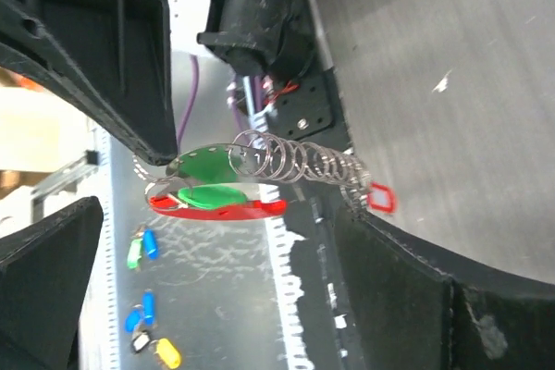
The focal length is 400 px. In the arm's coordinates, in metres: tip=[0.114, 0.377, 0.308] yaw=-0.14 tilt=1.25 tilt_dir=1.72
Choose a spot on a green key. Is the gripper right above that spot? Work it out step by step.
Green key: at (207, 196)
Where the gripper would land: (429, 244)
Gap right in the image ≈ -0.031 m
Gap up in the image ≈ 0.012 m
Image right, in the arm's axes = (cos(yaw), sin(yaw)) = (cos(-0.14), sin(-0.14)) = (0.990, -0.140)
Image up, in the arm's axes = (-sin(yaw), cos(yaw)) = (0.140, 0.990)
Move = gap right × image right + gap up × image up = -0.031 × (0.990, -0.140) + 0.012 × (0.140, 0.990) = (-0.029, 0.016) m
Goal = tip + move = (0.114, 0.377) + (-0.029, 0.016) = (0.085, 0.393) m
Length of the move = √((-0.029)² + 0.016²) = 0.033 m
Lined up (within 0.02 m)? 0.033 ≥ 0.02, so no
